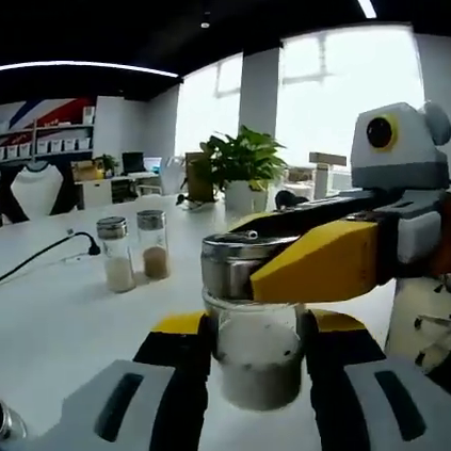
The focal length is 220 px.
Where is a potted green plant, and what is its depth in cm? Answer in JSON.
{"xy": [239, 164], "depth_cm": 90.5}
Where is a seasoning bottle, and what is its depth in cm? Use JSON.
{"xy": [149, 220], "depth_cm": 35.9}
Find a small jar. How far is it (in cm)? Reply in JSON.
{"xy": [111, 228], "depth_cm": 30.0}
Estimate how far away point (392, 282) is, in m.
0.395
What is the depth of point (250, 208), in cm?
96.7
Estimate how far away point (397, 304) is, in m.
1.415
